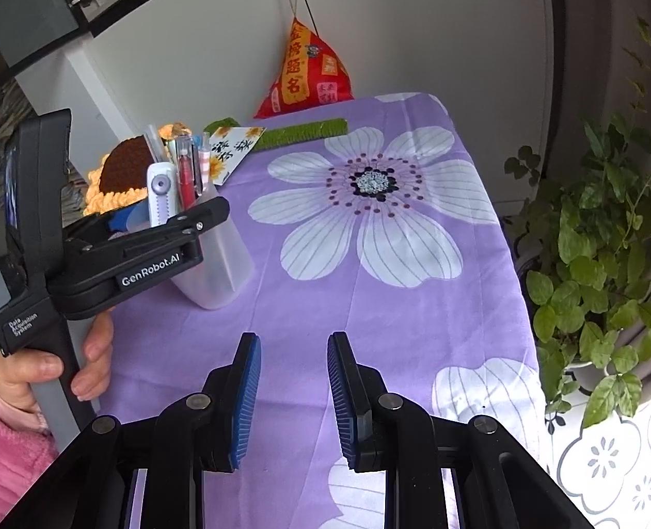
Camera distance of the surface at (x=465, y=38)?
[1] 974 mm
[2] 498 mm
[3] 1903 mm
[2] 498 mm
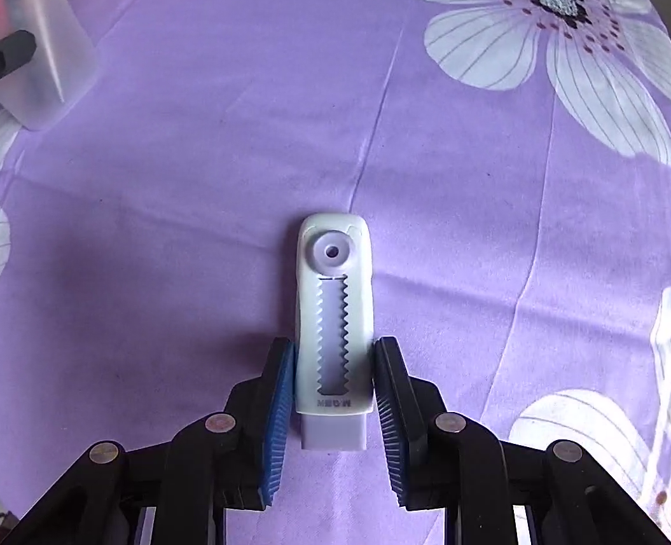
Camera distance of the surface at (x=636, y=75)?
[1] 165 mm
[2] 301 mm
[1] 165 mm
